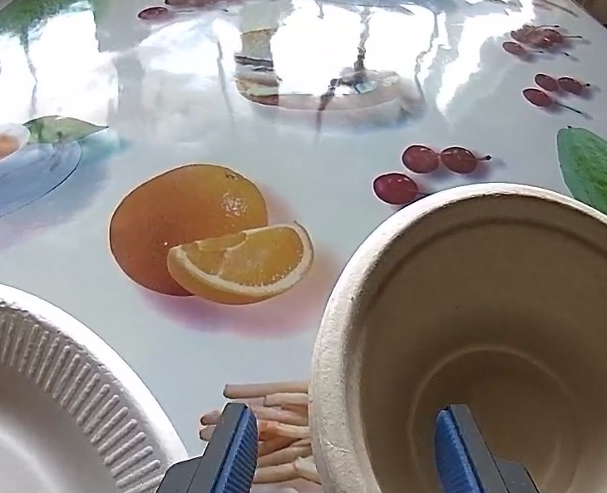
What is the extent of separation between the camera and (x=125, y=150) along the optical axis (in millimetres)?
222

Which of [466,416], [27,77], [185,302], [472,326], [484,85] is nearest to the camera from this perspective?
[466,416]

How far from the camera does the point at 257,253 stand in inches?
7.76

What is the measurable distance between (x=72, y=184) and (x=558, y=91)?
0.955ft

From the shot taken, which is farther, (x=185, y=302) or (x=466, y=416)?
(x=185, y=302)

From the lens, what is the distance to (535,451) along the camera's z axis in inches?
5.76

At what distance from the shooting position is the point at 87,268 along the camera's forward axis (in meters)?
0.185

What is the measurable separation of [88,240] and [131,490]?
0.106 metres

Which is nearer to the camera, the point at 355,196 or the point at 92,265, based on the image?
the point at 92,265

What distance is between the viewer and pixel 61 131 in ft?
0.743

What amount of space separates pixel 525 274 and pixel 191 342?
0.114 metres

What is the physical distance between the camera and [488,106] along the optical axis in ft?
0.899

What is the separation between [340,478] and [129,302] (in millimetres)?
113

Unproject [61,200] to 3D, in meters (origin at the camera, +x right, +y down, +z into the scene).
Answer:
(-0.104, -0.021, 0.202)

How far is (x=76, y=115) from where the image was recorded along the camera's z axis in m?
0.234

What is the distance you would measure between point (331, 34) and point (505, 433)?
24.7 centimetres

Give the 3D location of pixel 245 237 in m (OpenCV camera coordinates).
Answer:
(-0.023, -0.004, 0.201)

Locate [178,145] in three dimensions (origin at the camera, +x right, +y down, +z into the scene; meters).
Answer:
(-0.057, -0.046, 0.227)

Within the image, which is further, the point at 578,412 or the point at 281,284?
the point at 281,284

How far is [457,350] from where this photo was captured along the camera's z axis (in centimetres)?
15.4

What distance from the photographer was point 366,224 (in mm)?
211

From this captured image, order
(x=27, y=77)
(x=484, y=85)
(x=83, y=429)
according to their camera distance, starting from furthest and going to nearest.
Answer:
(x=484, y=85) → (x=27, y=77) → (x=83, y=429)

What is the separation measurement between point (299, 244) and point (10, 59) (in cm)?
22.0
